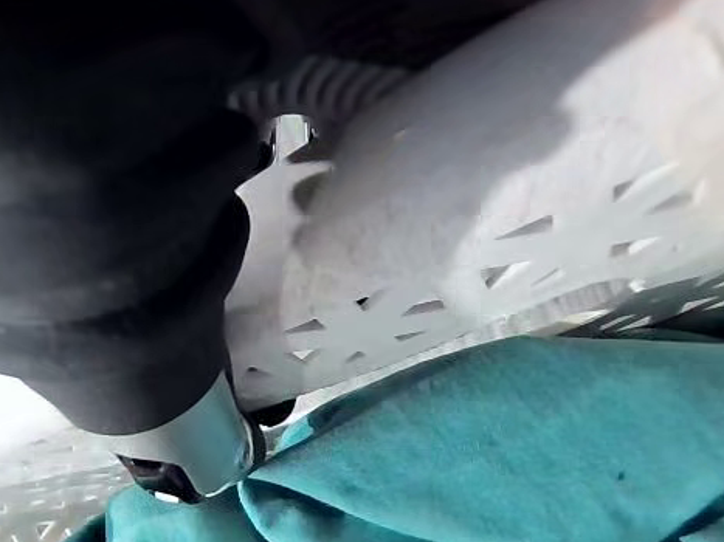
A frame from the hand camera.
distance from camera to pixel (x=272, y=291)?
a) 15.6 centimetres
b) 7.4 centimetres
b) 7.4 centimetres
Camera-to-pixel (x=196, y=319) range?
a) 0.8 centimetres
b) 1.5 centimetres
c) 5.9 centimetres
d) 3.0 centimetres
c) 5.9 centimetres
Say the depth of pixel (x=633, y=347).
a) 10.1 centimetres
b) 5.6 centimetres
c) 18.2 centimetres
a) 10.1 centimetres
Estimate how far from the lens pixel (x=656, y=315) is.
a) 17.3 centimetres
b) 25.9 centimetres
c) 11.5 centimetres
c) 11.5 centimetres
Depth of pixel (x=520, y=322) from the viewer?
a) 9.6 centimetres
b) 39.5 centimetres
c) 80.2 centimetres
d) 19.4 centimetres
a) 9.6 centimetres
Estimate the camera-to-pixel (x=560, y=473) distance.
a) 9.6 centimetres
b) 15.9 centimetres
a) 9.6 centimetres
